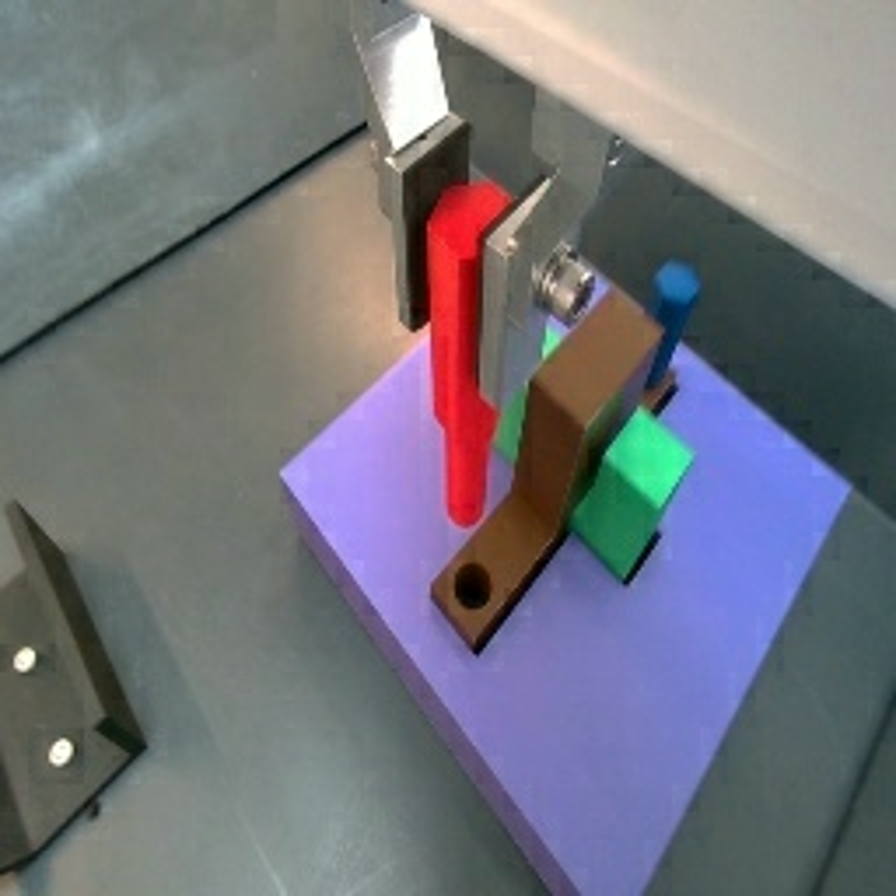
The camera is 313mm above the table.
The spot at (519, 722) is 54mm above the table.
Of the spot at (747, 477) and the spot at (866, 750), the spot at (866, 750) is lower.
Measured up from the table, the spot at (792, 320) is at 60mm.
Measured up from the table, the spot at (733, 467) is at 54mm.
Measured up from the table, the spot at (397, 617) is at 54mm.
